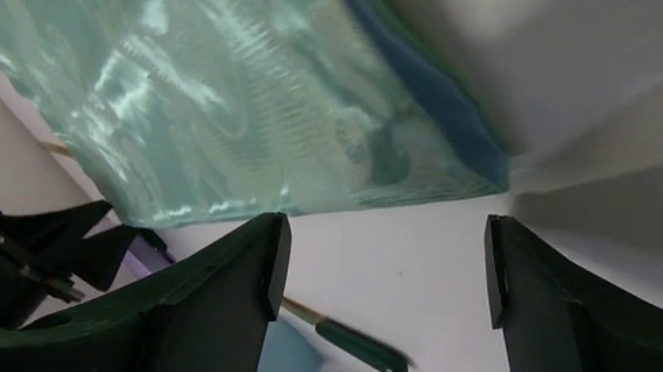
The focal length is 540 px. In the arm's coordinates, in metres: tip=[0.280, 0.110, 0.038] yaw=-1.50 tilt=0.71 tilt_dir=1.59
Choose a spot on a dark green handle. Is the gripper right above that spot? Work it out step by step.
Dark green handle: pixel (362, 346)
Spot straight below the gripper: (419, 195)
Gap right in the picture ≈ -0.042 m
Gap up in the picture ≈ -0.178 m
Picture right, in the arm's axes = (cos(yaw), sin(yaw)) = (cos(-1.50), sin(-1.50)) = (0.071, -0.997)
Picture up, in the arm's axes = (-sin(yaw), cos(yaw)) = (0.997, 0.071)
Move = gap right × picture right + gap up × picture up = -0.042 × (0.071, -0.997) + (-0.178) × (0.997, 0.071) = (-0.180, 0.029) m
Goal = tip + move = (0.280, 0.110) + (-0.180, 0.029) = (0.100, 0.139) m
Length of the move = √((-0.180)² + 0.029²) = 0.182 m
Lined up (within 0.02 m)? 0.182 ≥ 0.02, so no
